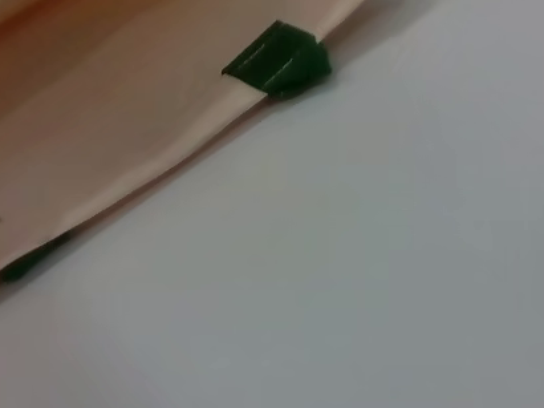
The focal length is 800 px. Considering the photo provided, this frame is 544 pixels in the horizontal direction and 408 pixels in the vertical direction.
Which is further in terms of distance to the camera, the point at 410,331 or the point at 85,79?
the point at 85,79

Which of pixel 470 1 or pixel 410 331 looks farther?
pixel 470 1

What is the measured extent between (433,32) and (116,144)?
16.5 cm

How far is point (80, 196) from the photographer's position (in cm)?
35.4

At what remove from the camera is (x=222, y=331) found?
0.298 meters

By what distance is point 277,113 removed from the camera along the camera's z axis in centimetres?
38.6

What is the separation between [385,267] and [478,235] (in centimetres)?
3.7

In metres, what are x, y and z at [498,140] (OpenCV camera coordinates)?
(0.093, -0.026, 0.341)

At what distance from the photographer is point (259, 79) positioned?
0.380 metres

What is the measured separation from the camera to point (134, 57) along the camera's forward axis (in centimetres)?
41.4

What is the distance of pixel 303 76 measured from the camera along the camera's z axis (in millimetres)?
383

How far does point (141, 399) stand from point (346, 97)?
0.176 m

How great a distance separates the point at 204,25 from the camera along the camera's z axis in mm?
418

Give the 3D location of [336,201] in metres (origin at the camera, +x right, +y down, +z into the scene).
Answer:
(0.027, -0.001, 0.335)

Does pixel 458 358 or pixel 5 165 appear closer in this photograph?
pixel 458 358

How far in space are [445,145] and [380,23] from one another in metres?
0.104

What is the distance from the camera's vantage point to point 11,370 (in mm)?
305

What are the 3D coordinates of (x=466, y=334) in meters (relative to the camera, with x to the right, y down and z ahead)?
(0.066, 0.044, 0.278)

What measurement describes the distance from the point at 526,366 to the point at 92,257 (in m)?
0.179

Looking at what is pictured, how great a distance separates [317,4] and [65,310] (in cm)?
19.6

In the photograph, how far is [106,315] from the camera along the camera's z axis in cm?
31.5
